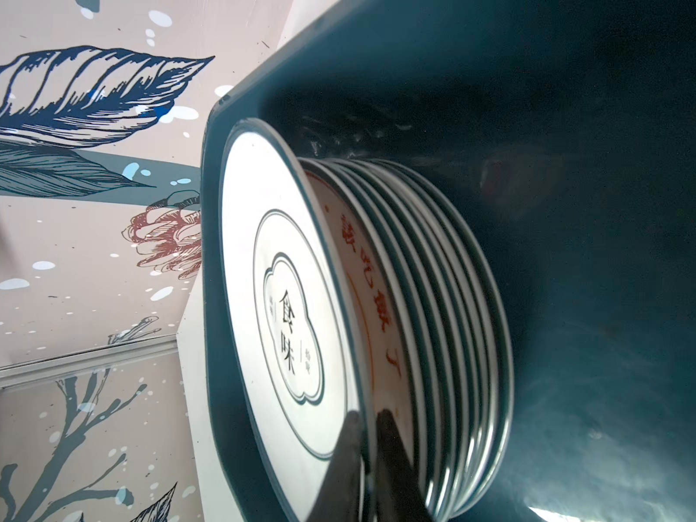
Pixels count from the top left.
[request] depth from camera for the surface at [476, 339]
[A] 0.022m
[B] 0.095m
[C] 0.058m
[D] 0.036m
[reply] [B]
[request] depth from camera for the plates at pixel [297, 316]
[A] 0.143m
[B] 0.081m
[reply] [A]
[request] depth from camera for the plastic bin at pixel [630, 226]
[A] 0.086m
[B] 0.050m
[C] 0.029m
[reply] [A]
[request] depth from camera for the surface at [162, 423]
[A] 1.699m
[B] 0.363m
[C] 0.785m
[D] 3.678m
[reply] [C]
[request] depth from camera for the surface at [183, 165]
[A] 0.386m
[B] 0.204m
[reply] [A]
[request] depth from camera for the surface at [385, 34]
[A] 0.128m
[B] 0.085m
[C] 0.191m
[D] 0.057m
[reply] [B]
